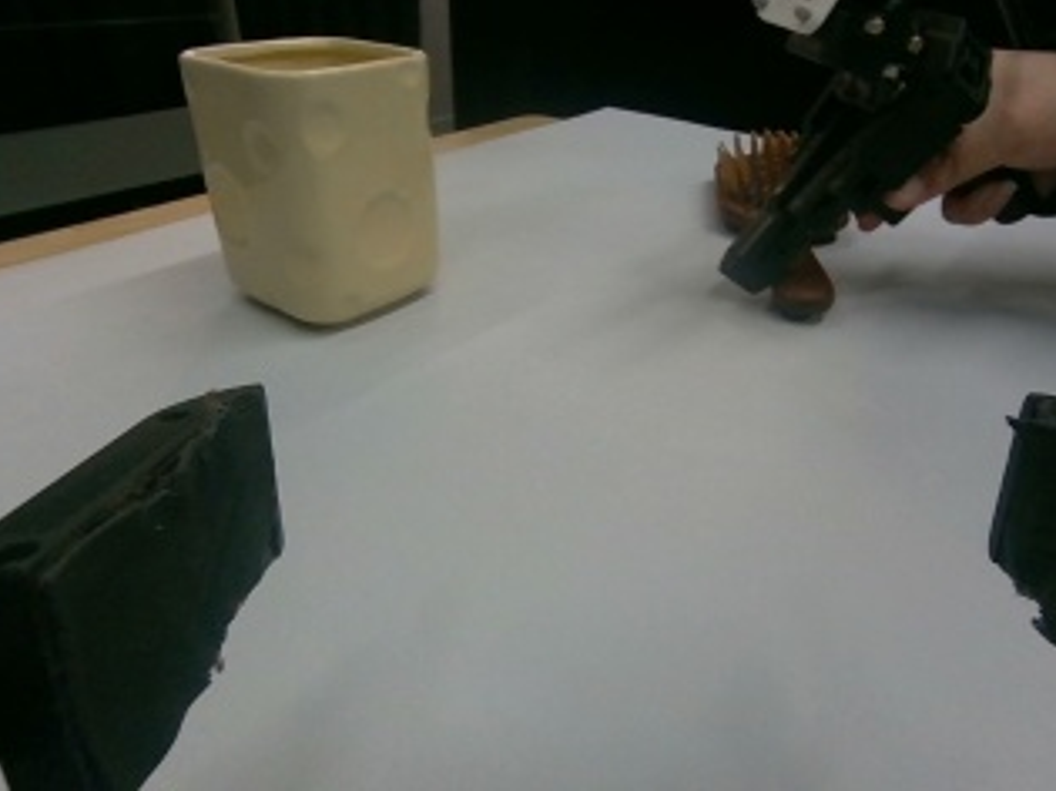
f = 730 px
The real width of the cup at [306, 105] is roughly 9.6 centimeters.
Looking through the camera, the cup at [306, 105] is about 27.4 centimeters away.
